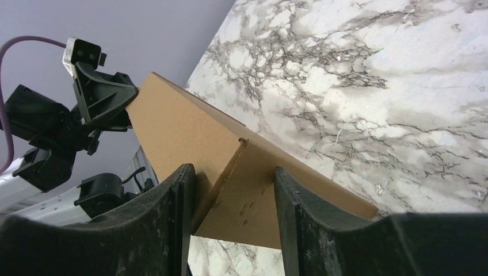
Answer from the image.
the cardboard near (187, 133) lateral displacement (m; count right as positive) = -0.033
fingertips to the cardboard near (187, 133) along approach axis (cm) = 2.6
